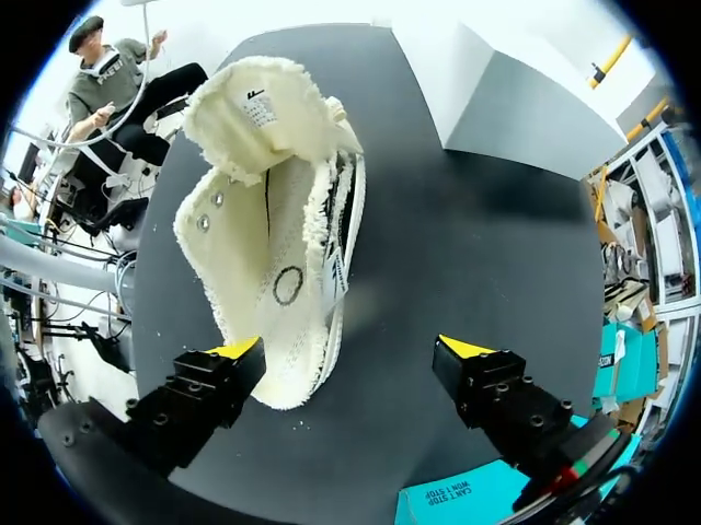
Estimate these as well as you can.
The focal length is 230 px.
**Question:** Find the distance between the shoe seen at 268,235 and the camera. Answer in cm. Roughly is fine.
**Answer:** 19 cm

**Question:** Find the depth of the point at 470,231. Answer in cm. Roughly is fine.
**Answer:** 21 cm

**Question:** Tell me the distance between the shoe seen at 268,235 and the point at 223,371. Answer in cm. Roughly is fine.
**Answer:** 14 cm

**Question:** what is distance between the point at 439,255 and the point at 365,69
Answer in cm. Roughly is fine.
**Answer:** 29 cm

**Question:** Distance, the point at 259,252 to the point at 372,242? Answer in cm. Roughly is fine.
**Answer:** 10 cm

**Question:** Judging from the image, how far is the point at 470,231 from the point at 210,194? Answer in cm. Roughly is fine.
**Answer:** 22 cm

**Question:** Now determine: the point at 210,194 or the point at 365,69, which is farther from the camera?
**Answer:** the point at 365,69

